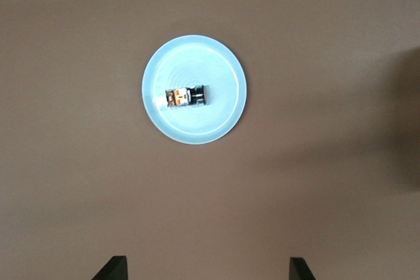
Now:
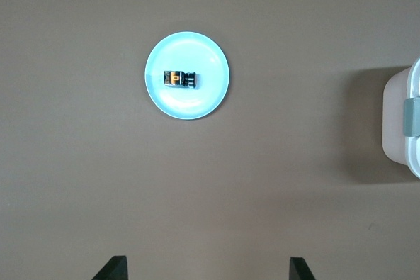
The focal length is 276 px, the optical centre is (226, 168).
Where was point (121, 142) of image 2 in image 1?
[130, 178]
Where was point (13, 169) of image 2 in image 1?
[19, 222]
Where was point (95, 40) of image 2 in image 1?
[77, 63]
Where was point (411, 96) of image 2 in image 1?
out of view
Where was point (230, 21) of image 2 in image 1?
[237, 12]
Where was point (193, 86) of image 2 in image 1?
[203, 102]
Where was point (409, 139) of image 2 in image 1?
out of view
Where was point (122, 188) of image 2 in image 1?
[141, 228]
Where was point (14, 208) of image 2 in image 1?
[29, 262]
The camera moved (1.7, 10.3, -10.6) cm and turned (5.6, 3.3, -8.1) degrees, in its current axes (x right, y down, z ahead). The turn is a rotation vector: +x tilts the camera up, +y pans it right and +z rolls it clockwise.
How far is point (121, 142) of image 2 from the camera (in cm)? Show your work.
In image 1: (130, 178)
Lens distortion: small
With the camera's turn undone = (130, 178) rotated by (-5.6, -3.3, 8.1) degrees = (109, 190)
Parallax in y = 190 − 142 = 48 px
Pixels from centre = 190 − 168 = 22 px
Depth = (focal length × move down − pixels from centre × move ahead) ÷ parallax = (276 × 10.3 − 22 × (-10.6)) ÷ 48 = (2842.8 − (-233.2)) ÷ 48 = 3076 ÷ 48 = 64.1 cm
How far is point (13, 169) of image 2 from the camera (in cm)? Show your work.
In image 1: (19, 222)
Lens distortion: small
With the camera's turn undone = (19, 222) rotated by (-5.6, -3.3, 8.1) degrees = (-19, 221)
Parallax in y = 221 − 169 = 52 px
Pixels from centre = 221 − 168 = 53 px
Depth = (focal length × move down − pixels from centre × move ahead) ÷ parallax = (276 × 10.3 − 53 × (-10.6)) ÷ 52 = (2842.8 − (-561.8)) ÷ 52 = 3404.6 ÷ 52 = 65.5 cm
